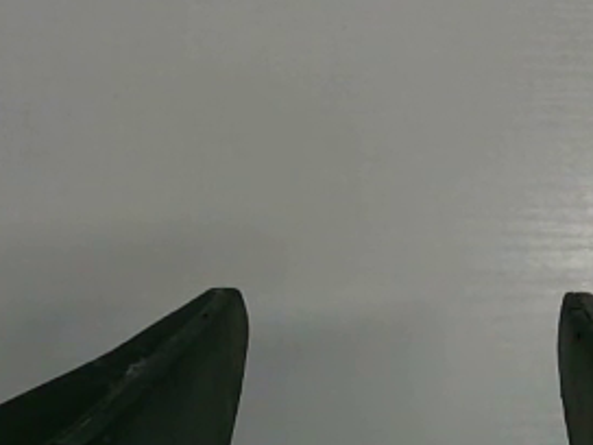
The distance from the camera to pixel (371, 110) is 25.2 cm.
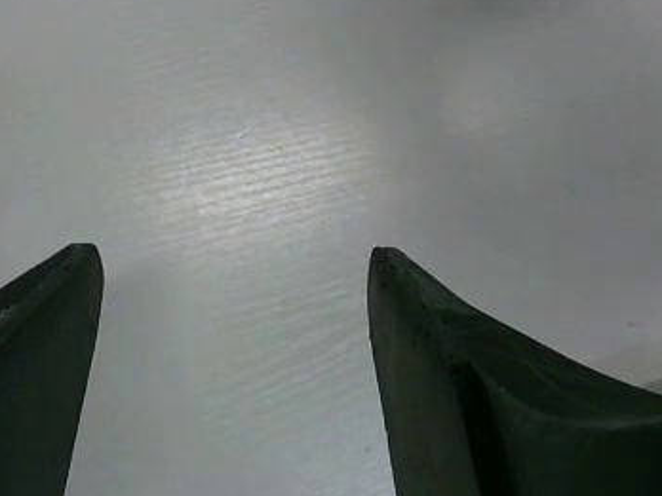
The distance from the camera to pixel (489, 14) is 32.3 cm.
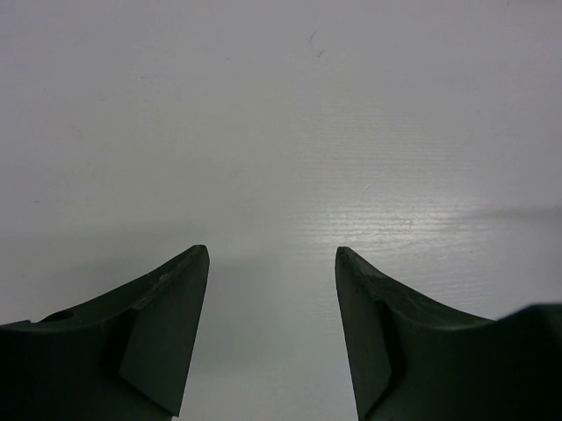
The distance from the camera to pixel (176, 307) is 11.1 cm.
